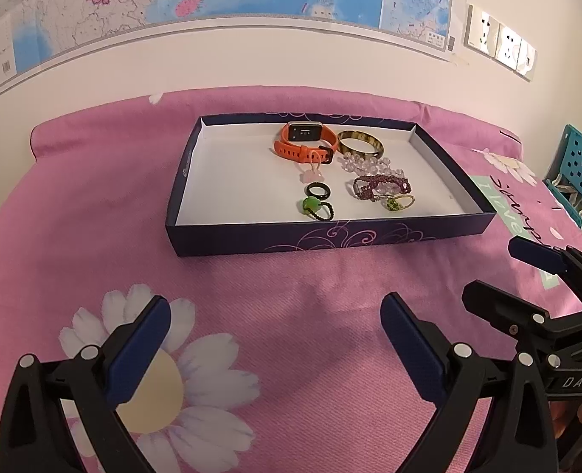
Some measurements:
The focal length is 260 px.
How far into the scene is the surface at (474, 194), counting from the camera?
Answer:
It's 23.3 centimetres away.
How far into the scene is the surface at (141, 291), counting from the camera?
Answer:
It's 15.6 centimetres away.
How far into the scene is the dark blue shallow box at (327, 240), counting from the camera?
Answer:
It's 18.7 centimetres away.
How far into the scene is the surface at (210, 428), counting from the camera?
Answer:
It's 10.6 centimetres away.
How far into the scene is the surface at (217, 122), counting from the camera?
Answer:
It's 28.3 centimetres away.
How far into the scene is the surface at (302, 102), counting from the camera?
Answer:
It's 34.4 centimetres away.
